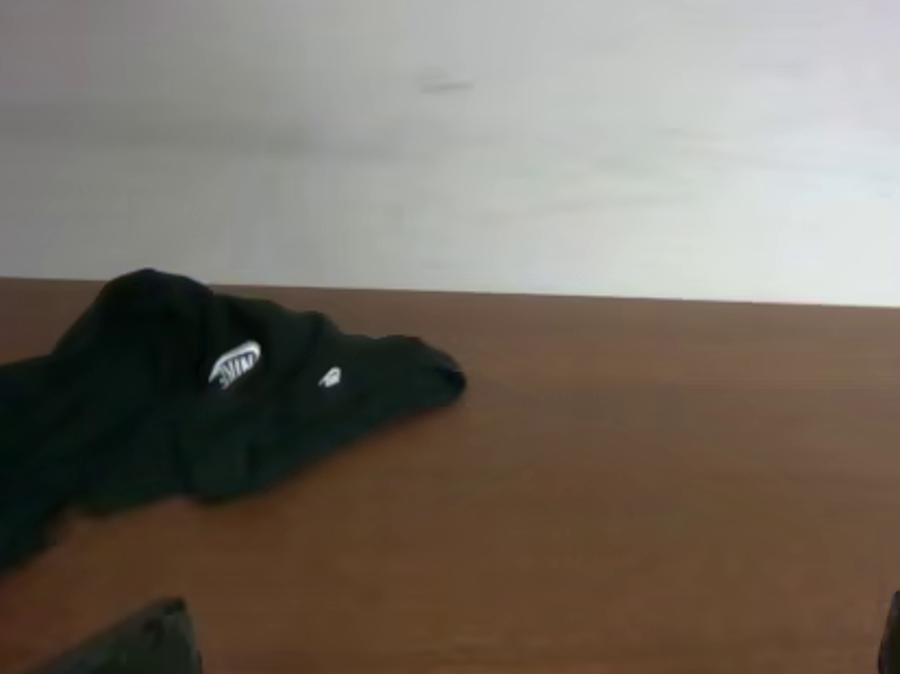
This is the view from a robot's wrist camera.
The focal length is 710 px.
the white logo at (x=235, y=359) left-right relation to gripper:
left
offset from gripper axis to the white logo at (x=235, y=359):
left: 19 centimeters, then down: 10 centimeters
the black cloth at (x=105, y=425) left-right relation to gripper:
left
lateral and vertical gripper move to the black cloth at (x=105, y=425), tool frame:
left: 24 centimeters, then down: 11 centimeters
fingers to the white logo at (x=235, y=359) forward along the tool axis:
32 centimeters
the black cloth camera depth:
38 centimeters
